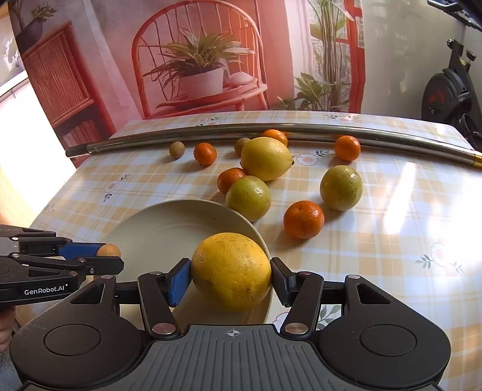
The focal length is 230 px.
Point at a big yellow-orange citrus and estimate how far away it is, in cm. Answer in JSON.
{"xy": [230, 270], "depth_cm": 11.4}
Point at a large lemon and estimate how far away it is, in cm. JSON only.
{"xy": [266, 157], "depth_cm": 25.0}
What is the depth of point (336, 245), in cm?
20.2
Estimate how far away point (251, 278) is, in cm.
11.4
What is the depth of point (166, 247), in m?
0.236
